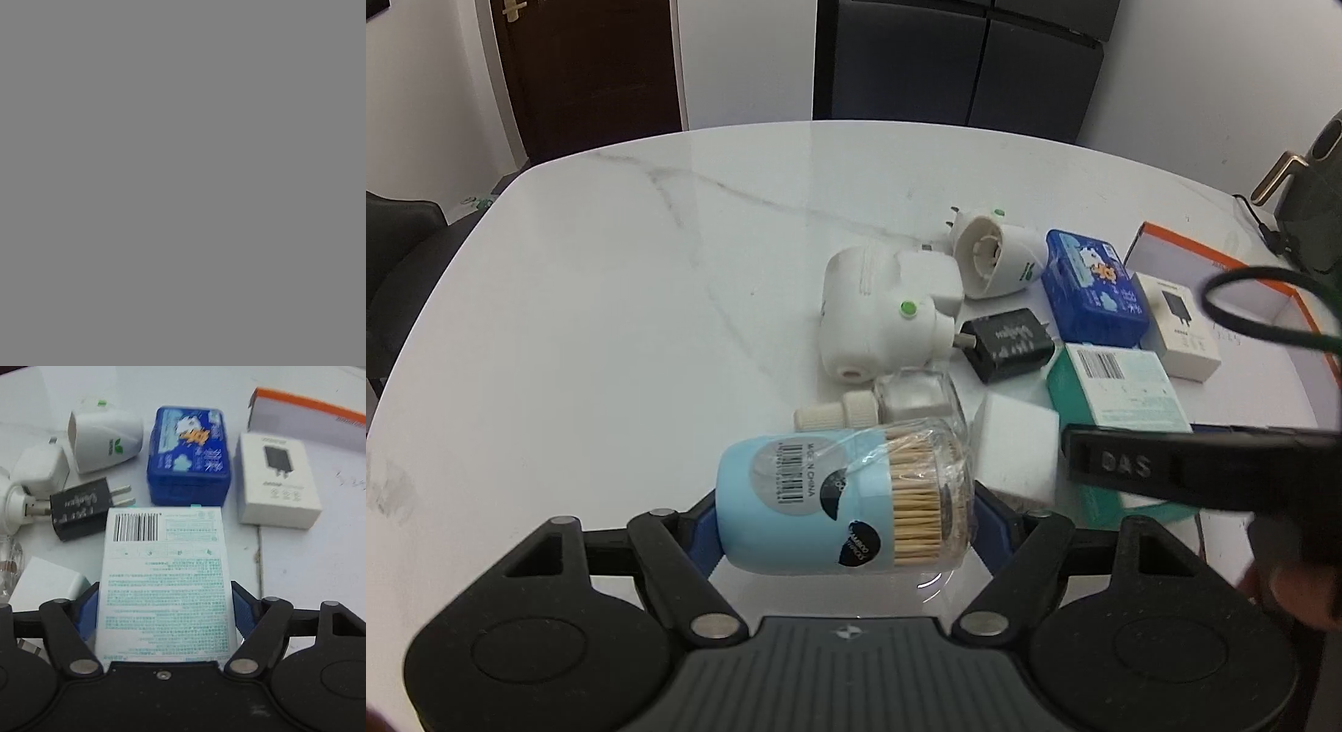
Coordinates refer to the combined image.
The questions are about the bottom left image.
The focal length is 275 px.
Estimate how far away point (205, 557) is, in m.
0.135
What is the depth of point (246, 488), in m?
0.183
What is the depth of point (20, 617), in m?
0.083
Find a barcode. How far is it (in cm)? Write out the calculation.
Location: (136, 528)
Opposite edges: (114, 527), (158, 527)
Apparent span = 158 - 114 = 44 px
Real span ≈ 2.4 cm
Depth = focal length * real span / apparent span = 275 * 2.4 / 44 = 15.0 cm
